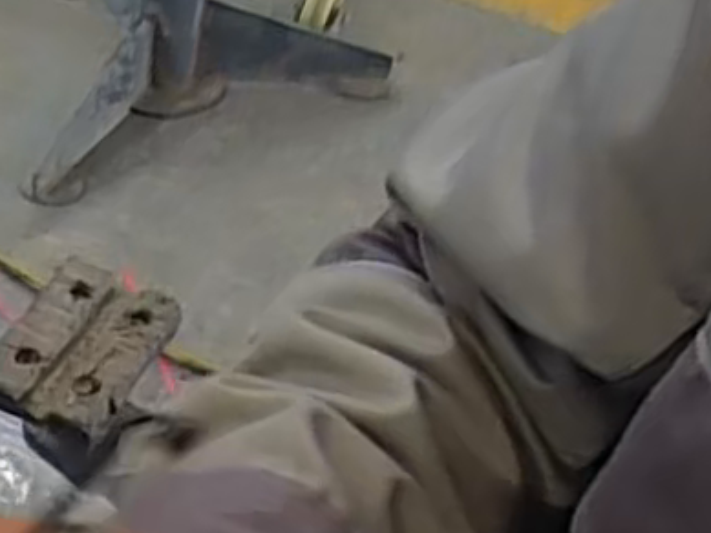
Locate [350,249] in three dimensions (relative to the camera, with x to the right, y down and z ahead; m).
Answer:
(-0.003, -0.006, 0.393)

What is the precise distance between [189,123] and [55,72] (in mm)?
153

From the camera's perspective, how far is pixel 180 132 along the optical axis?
1.152 metres

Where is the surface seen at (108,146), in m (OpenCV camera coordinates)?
(-0.234, -0.116, 1.099)

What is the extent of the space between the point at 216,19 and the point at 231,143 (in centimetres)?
12.2

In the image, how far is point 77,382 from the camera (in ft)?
2.245

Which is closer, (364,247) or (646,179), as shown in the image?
(646,179)

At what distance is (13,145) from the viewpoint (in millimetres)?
1075

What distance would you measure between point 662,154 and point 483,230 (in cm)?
5.7

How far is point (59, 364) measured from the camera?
0.697 meters

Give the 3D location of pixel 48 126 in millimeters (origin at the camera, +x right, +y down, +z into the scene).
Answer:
(-291, -136, 1088)

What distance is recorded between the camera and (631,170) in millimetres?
290

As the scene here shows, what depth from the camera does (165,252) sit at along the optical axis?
1.020 m

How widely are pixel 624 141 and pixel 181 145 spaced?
88.7 cm

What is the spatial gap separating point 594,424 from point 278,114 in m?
0.898

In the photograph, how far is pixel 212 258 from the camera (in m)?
1.036

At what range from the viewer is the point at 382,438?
30.7 centimetres

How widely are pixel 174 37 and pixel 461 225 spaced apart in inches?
34.52

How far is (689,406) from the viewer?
24.1cm
